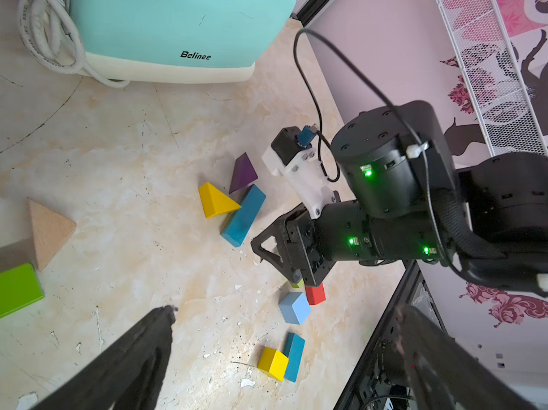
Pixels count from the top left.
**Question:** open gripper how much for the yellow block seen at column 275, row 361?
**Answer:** 1.4 inches.

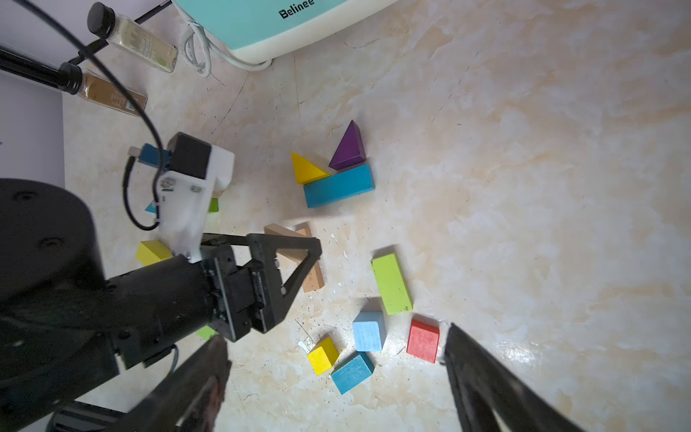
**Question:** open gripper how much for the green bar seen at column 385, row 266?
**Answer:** 1.2 inches.

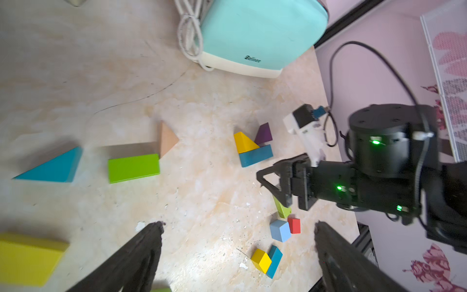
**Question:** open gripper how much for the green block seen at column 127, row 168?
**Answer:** 1.1 inches.

